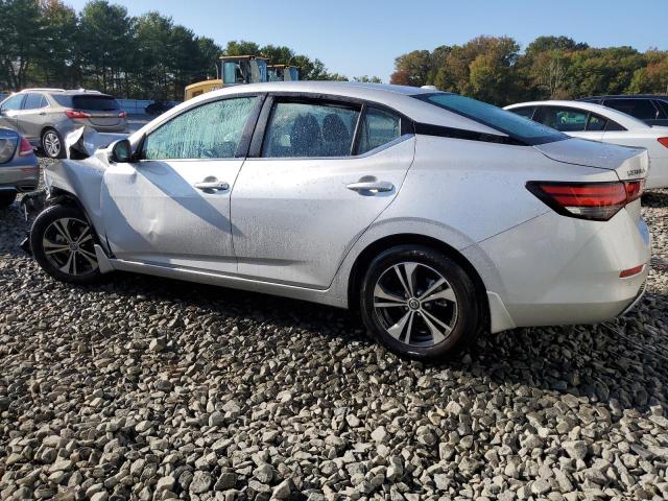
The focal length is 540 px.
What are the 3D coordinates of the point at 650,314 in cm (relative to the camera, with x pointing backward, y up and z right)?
(-382, -45, 223)

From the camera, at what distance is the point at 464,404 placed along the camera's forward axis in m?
2.74

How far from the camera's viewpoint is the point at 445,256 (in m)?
2.92

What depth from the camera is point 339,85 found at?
11.2 feet

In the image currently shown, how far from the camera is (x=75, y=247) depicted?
4414 mm

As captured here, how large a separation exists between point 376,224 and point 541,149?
3.09 feet

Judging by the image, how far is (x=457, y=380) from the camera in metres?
2.97

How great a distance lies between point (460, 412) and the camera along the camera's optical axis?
2.67 m

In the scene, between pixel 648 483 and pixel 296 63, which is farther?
pixel 296 63

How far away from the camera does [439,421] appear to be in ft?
8.59

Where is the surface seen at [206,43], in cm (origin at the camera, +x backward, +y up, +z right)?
(-7950, 3037, -1874)

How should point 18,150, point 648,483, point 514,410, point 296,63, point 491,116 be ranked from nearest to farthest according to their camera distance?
point 648,483 < point 514,410 < point 491,116 < point 18,150 < point 296,63

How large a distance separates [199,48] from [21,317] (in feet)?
247

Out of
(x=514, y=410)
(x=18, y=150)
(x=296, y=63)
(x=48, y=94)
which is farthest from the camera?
(x=296, y=63)

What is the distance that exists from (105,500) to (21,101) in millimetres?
14242

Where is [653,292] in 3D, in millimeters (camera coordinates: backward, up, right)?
(-4227, -329, 2493)

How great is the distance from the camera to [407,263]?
3012 mm

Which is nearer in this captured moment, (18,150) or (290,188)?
(290,188)

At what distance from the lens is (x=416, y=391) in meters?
2.89

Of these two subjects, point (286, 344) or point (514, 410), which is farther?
point (286, 344)

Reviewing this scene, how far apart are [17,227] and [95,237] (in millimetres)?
3136

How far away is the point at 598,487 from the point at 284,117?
261 centimetres

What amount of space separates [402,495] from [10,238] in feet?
18.5
